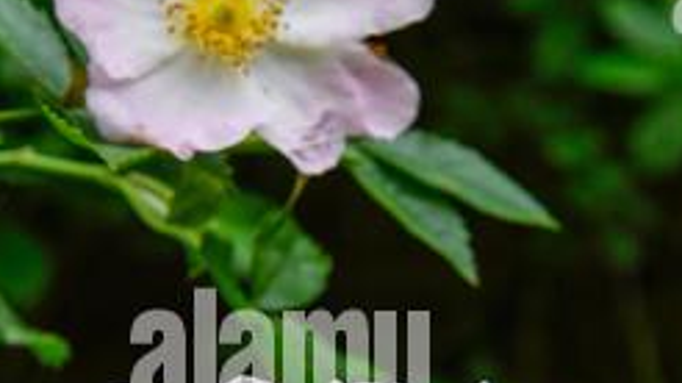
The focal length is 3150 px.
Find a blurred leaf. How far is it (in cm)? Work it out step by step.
Pixel: (461, 176)
Edges: (370, 140), (555, 223)
Span in pixels = √((555 - 370)² + (223 - 140)²) = 203 px
Real span ≈ 2.5 cm
Distance = focal length · real span / span in pixels = 3150 · 2.5 / 203 = 38.8 cm
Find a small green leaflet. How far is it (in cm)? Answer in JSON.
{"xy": [18, 29], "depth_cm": 36.4}
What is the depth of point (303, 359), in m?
0.339
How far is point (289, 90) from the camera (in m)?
0.371
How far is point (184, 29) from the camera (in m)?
0.373
